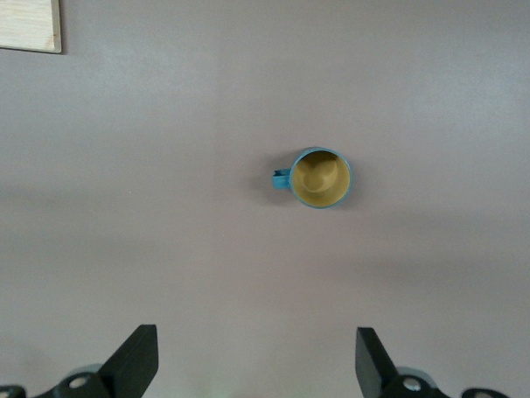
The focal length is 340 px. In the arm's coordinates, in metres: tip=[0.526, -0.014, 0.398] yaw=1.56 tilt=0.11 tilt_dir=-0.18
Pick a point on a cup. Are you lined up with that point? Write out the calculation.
Cup: pixel (317, 178)
Going straight down, the gripper lands at: (277, 194)
Gap right in the image ≈ 0.067 m
Gap up in the image ≈ 0.025 m
Image right, in the arm's axes = (cos(yaw), sin(yaw)) = (cos(1.56), sin(1.56)) = (0.011, 1.000)
Image up, in the arm's axes = (-sin(yaw), cos(yaw)) = (-1.000, 0.011)
Move = gap right × image right + gap up × image up = 0.067 × (0.011, 1.000) + 0.025 × (-1.000, 0.011) = (-0.024, 0.067) m
New position = tip + move = (0.526, -0.014) + (-0.024, 0.067) = (0.502, 0.053) m
Length of the move = √((-0.024)² + 0.067²) = 0.071 m
Lined up (within 0.02 m)? 0.071 ≥ 0.02, so no
